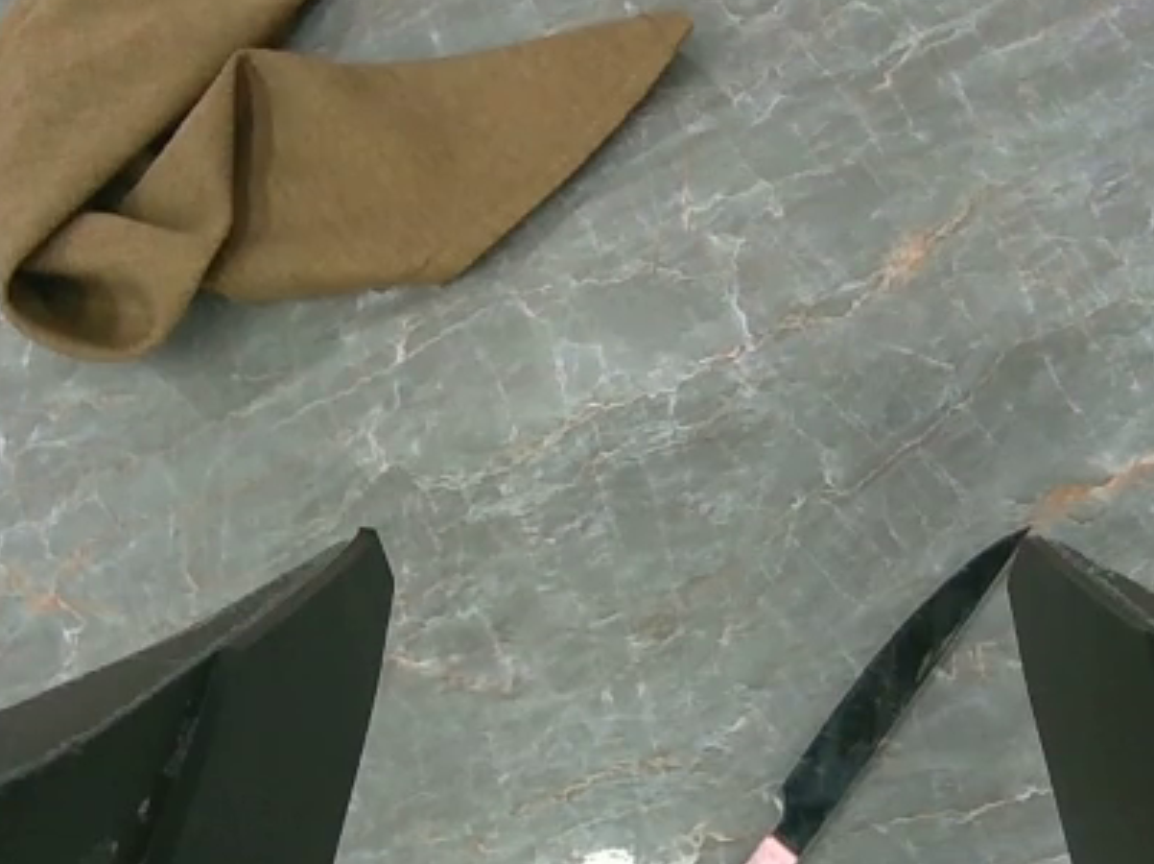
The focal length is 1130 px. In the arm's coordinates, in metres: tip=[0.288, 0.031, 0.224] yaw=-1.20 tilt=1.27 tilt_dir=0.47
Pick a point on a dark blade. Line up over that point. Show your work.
Dark blade: pixel (861, 724)
Where the gripper would land: (909, 734)
Gap right in the image ~ -0.014 m
Gap up in the image ~ 0.003 m
Image right, in the arm's axes = (cos(yaw), sin(yaw)) = (cos(-1.20), sin(-1.20)) = (0.362, -0.932)
Image up, in the arm's axes = (-sin(yaw), cos(yaw)) = (0.932, 0.362)
Move = gap right * image right + gap up * image up = -0.014 * (0.362, -0.932) + 0.003 * (0.932, 0.362) = (-0.002, 0.014) m
Target = tip + move = (0.288, 0.031) + (-0.002, 0.014) = (0.286, 0.045) m
Distance to move = sqrt((-0.002)**2 + 0.014**2) = 0.014 m
Lined up already (within 0.02 m)? 0.014 < 0.02, so yes
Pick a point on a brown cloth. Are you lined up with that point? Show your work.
Brown cloth: pixel (145, 156)
Where the gripper would land: (909, 734)
Gap right in the image ~ -0.291 m
Gap up in the image ~ 0.234 m
Image right, in the arm's axes = (cos(yaw), sin(yaw)) = (cos(-1.20), sin(-1.20)) = (0.362, -0.932)
Image up, in the arm's axes = (-sin(yaw), cos(yaw)) = (0.932, 0.362)
Move = gap right * image right + gap up * image up = -0.291 * (0.362, -0.932) + 0.234 * (0.932, 0.362) = (0.113, 0.356) m
Target = tip + move = (0.288, 0.031) + (0.113, 0.356) = (0.401, 0.387) m
Distance to move = sqrt(0.113**2 + 0.356**2) = 0.374 m
Lined up (within 0.02 m)? 0.374 >= 0.02, so no
